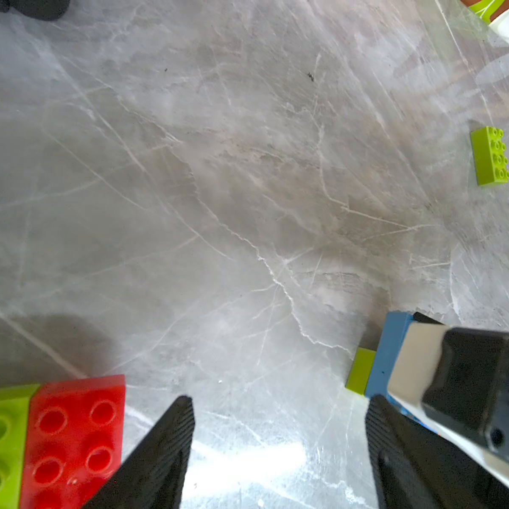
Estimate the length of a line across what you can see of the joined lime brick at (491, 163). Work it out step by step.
Real span ≈ 6.7 cm
Edges: (485, 127), (495, 185)
Span in pixels = √((495 - 485)² + (185 - 127)²) = 59 px
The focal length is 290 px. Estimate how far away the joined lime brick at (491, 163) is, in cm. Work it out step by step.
Distance from the camera = focal length · real span / span in pixels = 290 · 6.7 / 59 = 32.9 cm
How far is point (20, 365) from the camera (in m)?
0.13
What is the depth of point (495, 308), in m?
0.34
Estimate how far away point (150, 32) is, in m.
0.18
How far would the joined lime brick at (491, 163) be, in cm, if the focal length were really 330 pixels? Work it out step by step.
Distance from the camera = focal length · real span / span in pixels = 330 · 6.7 / 59 = 37.5 cm
